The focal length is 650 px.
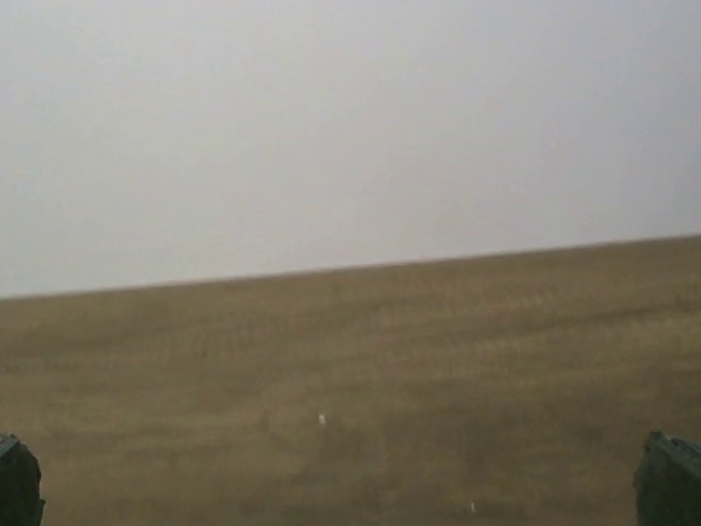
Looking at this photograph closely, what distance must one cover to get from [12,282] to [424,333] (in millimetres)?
357

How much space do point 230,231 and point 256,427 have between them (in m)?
0.181

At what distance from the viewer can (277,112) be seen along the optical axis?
463 millimetres

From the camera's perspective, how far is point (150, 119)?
0.465 meters

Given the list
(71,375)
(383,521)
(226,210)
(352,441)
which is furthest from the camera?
(226,210)

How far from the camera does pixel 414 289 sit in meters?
0.499

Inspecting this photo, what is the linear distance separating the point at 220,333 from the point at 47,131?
200 mm

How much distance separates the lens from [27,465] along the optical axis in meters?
0.091

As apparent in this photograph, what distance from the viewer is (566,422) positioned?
0.374 meters

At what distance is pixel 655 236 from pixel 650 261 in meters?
0.036

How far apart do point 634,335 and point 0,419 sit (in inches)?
16.68

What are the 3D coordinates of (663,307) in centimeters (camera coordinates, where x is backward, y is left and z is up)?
(-44.9, -21.5, -3.0)

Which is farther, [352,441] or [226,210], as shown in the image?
[226,210]

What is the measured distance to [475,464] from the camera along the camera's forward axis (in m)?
0.355

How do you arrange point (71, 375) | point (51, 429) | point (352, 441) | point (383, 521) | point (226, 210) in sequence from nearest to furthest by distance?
point (383, 521) < point (352, 441) < point (51, 429) < point (71, 375) < point (226, 210)

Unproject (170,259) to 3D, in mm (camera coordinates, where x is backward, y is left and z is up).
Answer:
(-532, 150, 3)

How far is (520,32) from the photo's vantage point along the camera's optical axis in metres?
0.433

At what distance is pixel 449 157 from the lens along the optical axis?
1.585ft

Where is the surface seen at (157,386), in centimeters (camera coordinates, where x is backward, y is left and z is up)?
(-43.5, 13.2, -8.4)

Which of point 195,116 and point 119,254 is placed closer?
point 195,116

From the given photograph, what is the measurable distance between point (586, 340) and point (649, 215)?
14.4 centimetres

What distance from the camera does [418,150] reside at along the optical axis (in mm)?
480

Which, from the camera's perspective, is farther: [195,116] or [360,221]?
[360,221]
